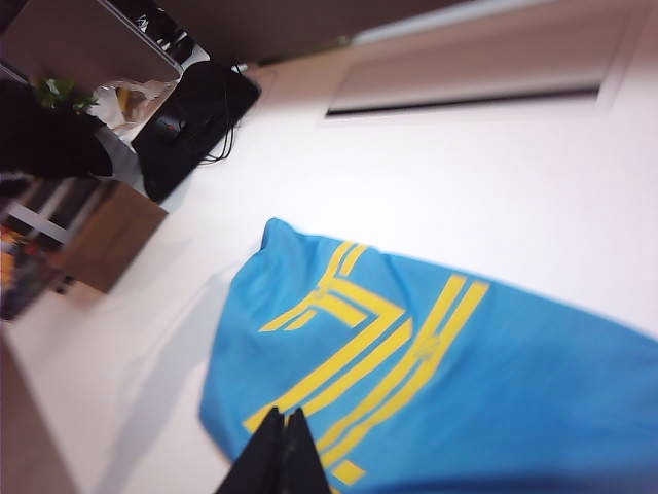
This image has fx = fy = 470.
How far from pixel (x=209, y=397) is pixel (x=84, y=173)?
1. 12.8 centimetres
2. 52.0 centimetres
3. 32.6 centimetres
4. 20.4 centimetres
2
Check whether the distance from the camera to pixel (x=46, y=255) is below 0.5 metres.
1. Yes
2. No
2
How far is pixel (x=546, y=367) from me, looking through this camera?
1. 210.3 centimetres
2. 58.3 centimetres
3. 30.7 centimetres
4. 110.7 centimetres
3
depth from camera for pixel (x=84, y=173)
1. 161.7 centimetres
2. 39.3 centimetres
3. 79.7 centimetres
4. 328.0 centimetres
3
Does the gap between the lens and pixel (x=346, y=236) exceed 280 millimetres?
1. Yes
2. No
1
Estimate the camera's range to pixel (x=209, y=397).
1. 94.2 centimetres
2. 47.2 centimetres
2
